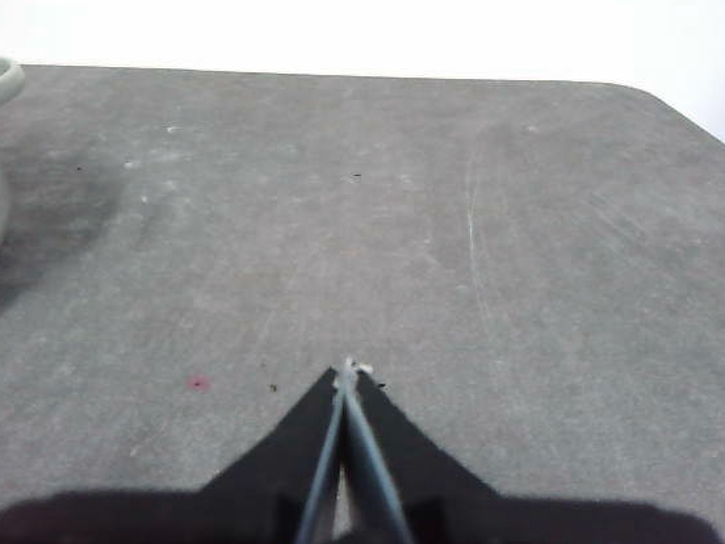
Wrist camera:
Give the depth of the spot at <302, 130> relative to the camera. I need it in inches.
22.1
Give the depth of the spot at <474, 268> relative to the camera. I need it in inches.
15.0
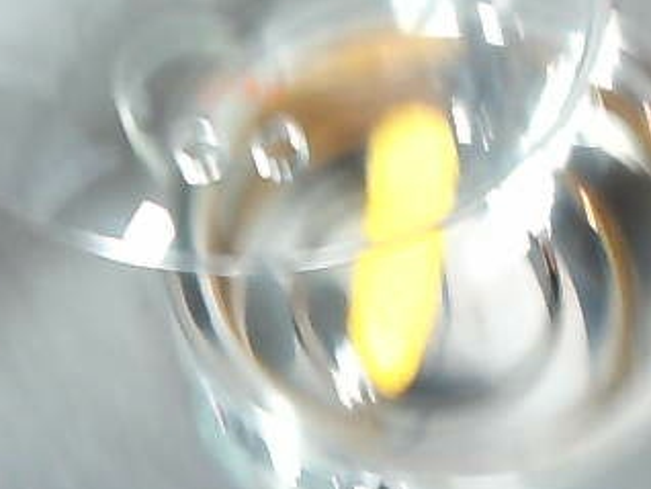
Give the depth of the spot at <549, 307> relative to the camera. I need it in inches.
18.0
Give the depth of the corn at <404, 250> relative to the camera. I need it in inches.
16.2
